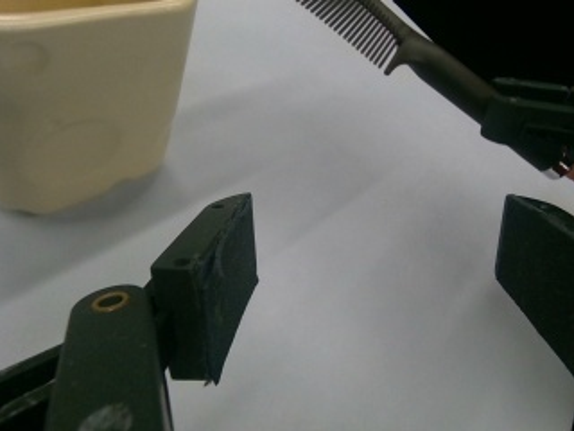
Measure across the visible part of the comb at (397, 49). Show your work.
Physical size ≈ 2.4 cm
Edges: (383, 68), (413, 29)
Size in the image = √((413 - 383)² + (68 - 29)²) = 49 px
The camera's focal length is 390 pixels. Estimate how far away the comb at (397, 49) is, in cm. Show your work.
Depth = focal length × physical size / size in the image = 390 × 2.4 / 49 = 19.1 cm
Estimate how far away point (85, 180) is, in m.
0.174
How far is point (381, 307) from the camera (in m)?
0.246
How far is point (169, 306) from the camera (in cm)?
6.9
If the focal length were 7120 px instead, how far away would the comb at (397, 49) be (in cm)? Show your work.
Depth = focal length × physical size / size in the image = 7120 × 2.4 / 49 = 348.7 cm
